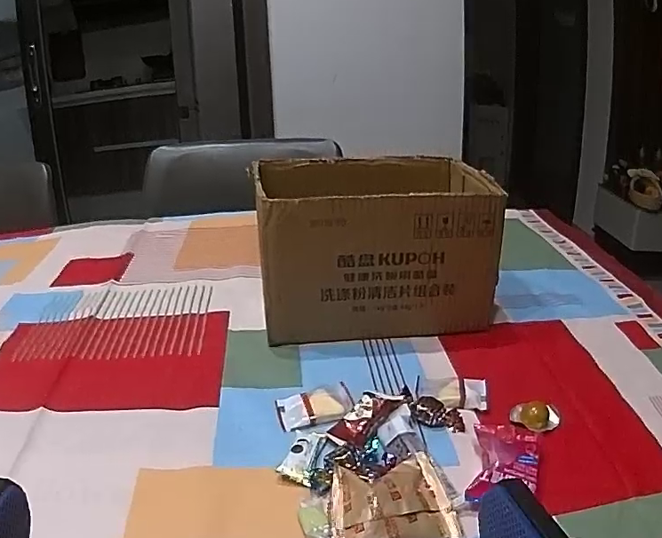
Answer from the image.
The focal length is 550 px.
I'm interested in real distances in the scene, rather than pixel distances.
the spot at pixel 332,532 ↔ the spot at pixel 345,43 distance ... 147.2 cm
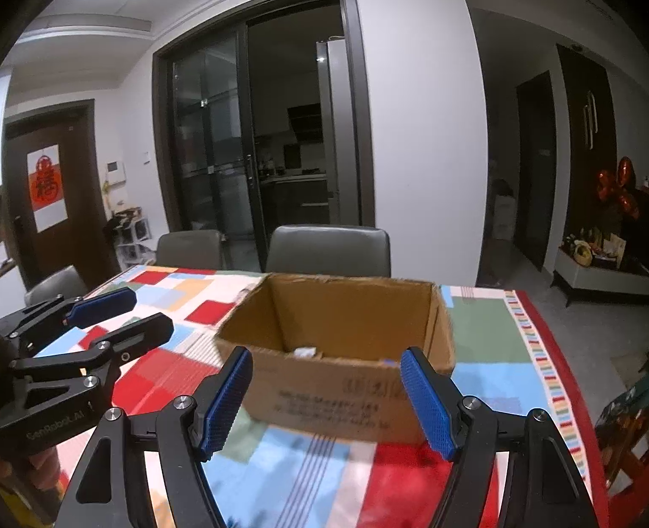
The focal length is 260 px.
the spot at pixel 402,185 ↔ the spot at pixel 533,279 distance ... 181.5 cm
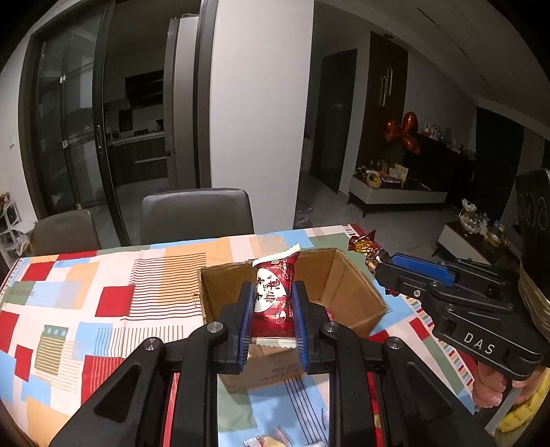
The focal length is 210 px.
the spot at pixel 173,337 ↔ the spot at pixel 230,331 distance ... 34.3 cm
